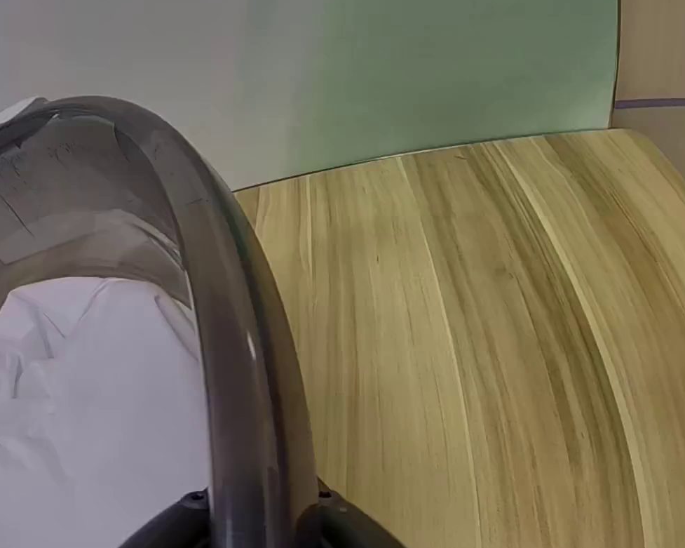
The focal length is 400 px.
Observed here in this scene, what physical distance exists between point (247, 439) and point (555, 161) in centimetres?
54.8

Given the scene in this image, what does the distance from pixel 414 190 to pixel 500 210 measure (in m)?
0.111

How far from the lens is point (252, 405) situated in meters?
0.077

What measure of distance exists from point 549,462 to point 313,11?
1.654 ft

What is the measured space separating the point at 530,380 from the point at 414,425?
0.109 metres

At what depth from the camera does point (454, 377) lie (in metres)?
0.335

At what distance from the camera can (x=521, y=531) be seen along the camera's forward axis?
0.798 ft

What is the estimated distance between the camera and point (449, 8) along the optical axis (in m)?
0.409

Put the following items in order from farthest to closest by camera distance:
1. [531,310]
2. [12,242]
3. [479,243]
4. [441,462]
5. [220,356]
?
[479,243] > [531,310] > [441,462] > [12,242] > [220,356]

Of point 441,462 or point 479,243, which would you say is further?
point 479,243

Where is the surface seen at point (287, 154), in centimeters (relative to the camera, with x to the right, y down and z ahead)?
(-7.4, -17.0, 54.6)

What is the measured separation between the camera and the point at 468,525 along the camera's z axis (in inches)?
10.00

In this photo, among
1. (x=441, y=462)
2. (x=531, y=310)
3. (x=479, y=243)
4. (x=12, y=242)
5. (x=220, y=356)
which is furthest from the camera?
(x=479, y=243)

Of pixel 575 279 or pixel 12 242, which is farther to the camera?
pixel 575 279

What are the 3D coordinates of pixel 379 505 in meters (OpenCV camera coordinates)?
(0.036, 0.176, 0.276)

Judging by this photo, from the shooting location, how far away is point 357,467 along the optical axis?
29.9cm

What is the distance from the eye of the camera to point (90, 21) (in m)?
0.357

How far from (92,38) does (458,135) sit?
1.649 ft

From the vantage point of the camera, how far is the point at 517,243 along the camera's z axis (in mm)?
415

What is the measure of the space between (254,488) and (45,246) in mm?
221

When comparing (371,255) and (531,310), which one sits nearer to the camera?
(531,310)

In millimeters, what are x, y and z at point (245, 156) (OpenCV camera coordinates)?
(-133, -169, 540)

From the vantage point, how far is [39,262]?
206 millimetres
